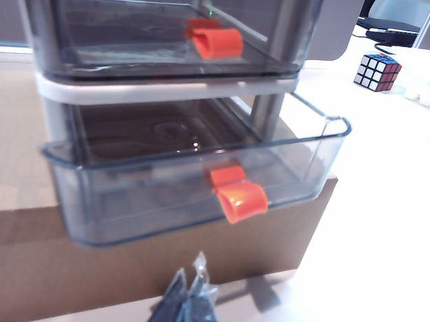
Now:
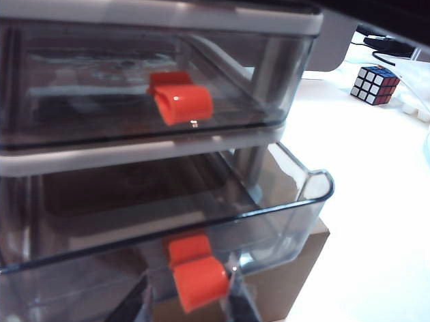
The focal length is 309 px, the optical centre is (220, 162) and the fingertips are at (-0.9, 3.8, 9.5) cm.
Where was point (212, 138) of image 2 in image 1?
[238, 83]
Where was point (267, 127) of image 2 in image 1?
[284, 77]
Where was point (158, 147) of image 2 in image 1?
[193, 88]
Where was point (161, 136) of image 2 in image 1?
[196, 78]
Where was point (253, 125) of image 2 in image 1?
[272, 74]
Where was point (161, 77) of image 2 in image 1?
[195, 20]
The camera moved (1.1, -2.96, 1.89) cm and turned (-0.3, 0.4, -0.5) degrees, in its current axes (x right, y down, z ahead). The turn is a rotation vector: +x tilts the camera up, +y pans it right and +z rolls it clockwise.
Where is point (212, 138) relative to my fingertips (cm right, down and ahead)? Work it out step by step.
Match in image 1: (238, 83)
Lens distortion: small
Corrected for the turn = (238, 83) rotated by (0.3, -0.4, 0.5) degrees = (237, 81)
Shift in y = 81 - 138 = -57 px
Pixels from centre = 81 - 162 = -81 px
Depth = (focal length × move down - pixels from centre × move ahead) / shift = (309 × (-2.96) - (-81) × 1.89) / (-57) = (-914.64 - (-153.09)) / (-57) = -761.55 / (-57) = 13.4 cm
Right of the camera = (x - centre x) × depth / focal length = (212 - 220) × 13.4 / 309 = -0.3 cm
Down from the camera = (y - centre y) × depth / focal length = (138 - 162) × 13.4 / 309 = -1.0 cm
Offset = (right, down, depth) - fingertips = (-0.3, -1.0, 13.4) - (-0.9, 3.8, 9.5) = (0.6, -4.8, 3.9) cm
Is that point where the fingertips would close? no
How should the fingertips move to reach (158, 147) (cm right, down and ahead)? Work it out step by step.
Match in image 1: (193, 88)
Lens distortion: small
Corrected for the turn = (193, 88) rotated by (0.3, -0.4, 0.5) degrees = (191, 86)
Shift in y = 86 - 147 = -61 px
Pixels from centre = 86 - 162 = -76 px
Depth = (focal length × move down - pixels from centre × move ahead) / shift = (309 × (-2.96) - (-76) × 1.89) / (-61) = (-914.64 - (-143.64)) / (-61) = -771 / (-61) = 12.6 cm
Right of the camera = (x - centre x) × depth / focal length = (158 - 220) × 12.6 / 309 = -2.5 cm
Down from the camera = (y - centre y) × depth / focal length = (147 - 162) × 12.6 / 309 = -0.6 cm
Offset = (right, down, depth) - fingertips = (-2.5, -0.6, 12.6) - (-0.9, 3.8, 9.5) = (-1.6, -4.4, 3.1) cm
Is that point where the fingertips would close? no
